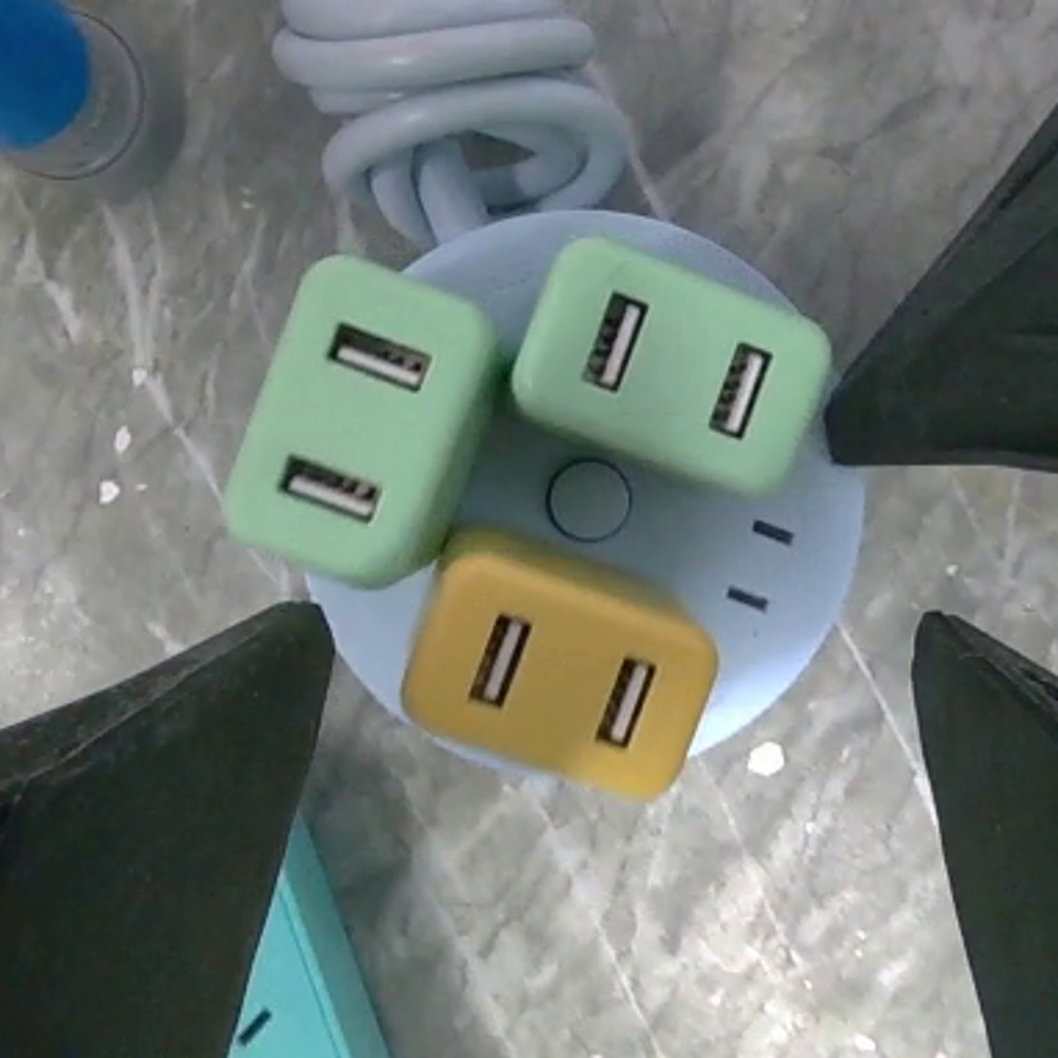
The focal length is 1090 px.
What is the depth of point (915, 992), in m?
0.236
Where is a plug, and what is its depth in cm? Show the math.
Position in the image: (693, 378)
Edges: (532, 316), (808, 422)
Span in pixels = √((808 − 532)² + (422 − 316)²) = 296 px
True span ≈ 3.9 cm
Distance from the camera = focal length × true span ÷ span in pixels = 1090 × 3.9 ÷ 296 = 14.4 cm
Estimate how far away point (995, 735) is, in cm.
11.4
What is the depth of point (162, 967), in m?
0.102
